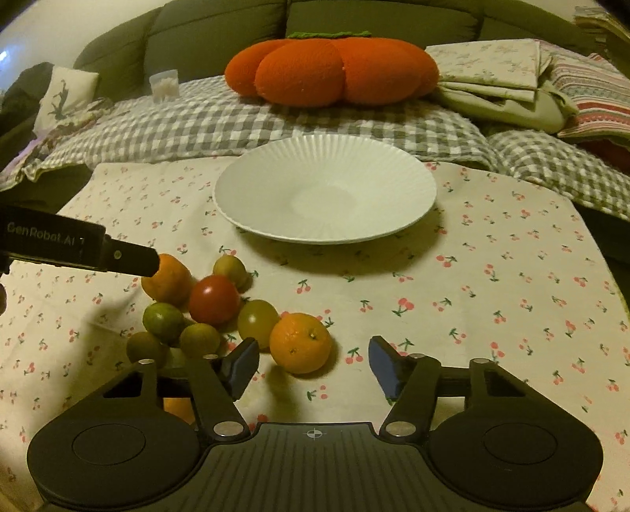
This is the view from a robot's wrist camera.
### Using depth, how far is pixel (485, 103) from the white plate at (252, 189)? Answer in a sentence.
I get 457 mm.

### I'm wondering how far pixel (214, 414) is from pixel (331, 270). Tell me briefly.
Roughly 178 mm.

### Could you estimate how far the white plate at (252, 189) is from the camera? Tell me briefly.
Around 290 mm.

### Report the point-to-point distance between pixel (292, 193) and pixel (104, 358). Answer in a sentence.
The distance is about 245 mm.

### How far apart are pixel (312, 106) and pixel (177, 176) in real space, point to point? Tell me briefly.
220 mm

